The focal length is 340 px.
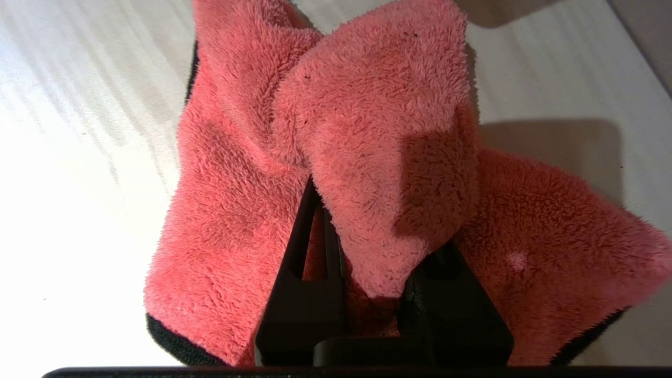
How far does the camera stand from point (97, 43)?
6.77 inches

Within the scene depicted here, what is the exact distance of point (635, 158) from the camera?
135 millimetres

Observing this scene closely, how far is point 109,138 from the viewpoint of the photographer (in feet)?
0.54

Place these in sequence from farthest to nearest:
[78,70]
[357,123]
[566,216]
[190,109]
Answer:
[78,70], [190,109], [566,216], [357,123]

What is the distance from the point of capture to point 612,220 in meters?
0.11

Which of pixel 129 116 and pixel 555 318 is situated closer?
pixel 555 318

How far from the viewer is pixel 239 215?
12.7 centimetres

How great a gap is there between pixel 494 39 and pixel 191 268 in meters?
0.16

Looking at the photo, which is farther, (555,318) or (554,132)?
(554,132)

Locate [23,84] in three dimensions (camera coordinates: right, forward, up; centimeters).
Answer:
(-16.5, 17.5, 5.6)

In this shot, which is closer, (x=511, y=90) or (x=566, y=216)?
(x=566, y=216)

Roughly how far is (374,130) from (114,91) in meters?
0.15

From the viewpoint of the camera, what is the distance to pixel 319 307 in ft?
0.25

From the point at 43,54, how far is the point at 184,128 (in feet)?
0.36

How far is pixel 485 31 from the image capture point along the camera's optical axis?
14.6 cm

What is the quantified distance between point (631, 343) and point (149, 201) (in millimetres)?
213

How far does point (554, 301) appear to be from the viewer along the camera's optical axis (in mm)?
111

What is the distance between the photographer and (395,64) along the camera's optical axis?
9.2 cm

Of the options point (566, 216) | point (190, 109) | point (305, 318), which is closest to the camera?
point (305, 318)

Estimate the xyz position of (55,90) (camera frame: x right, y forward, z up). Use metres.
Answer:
(-0.146, 0.173, 0.052)

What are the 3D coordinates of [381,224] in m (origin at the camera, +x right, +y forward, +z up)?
(0.011, 0.088, -0.009)

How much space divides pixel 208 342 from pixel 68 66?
160 mm

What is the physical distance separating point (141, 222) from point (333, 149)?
0.12 meters
